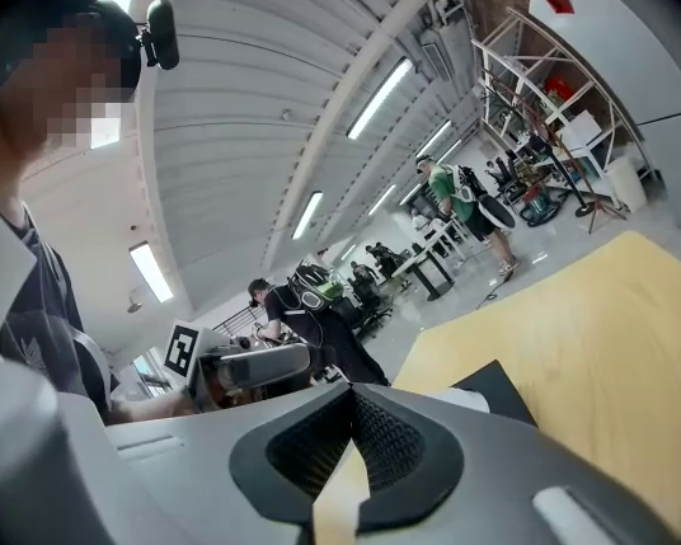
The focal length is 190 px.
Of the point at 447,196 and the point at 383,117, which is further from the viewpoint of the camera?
the point at 383,117

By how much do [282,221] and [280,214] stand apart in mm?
147

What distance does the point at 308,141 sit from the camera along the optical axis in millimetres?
2350

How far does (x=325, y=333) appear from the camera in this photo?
1.428 metres

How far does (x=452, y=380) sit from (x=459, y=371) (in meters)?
0.023

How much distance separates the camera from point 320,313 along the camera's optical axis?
1.461 metres

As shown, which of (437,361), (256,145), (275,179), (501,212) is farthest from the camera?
(275,179)

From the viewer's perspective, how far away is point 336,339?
1442mm

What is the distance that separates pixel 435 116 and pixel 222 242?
208.60 inches

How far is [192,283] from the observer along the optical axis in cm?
290.9

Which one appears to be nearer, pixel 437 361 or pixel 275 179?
pixel 437 361

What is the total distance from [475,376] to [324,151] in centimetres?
302.2

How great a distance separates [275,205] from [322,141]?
126.8cm

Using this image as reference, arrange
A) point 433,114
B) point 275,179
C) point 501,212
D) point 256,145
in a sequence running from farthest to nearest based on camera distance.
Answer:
point 433,114
point 275,179
point 256,145
point 501,212

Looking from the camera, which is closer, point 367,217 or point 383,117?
point 383,117

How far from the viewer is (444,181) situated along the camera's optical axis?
5.730 feet

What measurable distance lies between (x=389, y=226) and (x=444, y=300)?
2845 mm

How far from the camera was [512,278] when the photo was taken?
1.562m

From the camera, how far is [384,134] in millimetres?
3305

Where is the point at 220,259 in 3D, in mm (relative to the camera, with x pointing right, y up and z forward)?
(-2082, 243, 3071)

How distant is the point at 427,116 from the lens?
11.444 ft

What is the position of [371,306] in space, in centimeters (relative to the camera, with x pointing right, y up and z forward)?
(71.9, -79.5, 435.4)

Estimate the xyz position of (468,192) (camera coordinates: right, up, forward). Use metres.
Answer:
(1.278, 0.836, 1.657)
